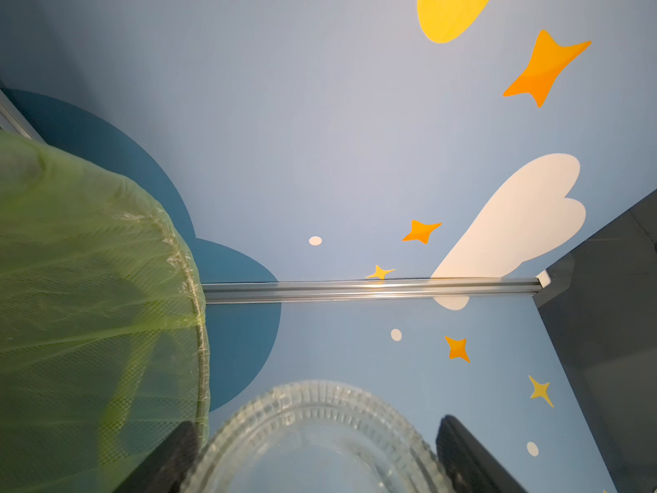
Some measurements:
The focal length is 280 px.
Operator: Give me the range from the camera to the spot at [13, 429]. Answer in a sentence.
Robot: That's 20.5 cm.
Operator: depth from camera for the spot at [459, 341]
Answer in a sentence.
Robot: It's about 60.0 cm away.
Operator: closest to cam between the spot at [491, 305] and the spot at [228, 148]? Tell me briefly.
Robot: The spot at [228, 148], I think.
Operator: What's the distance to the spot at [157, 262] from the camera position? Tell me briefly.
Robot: Looks like 19.6 cm.
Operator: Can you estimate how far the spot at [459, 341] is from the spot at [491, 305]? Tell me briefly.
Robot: Straight line: 13.0 cm.
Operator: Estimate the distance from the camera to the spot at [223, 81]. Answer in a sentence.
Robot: It's roughly 28.9 cm from the lens.
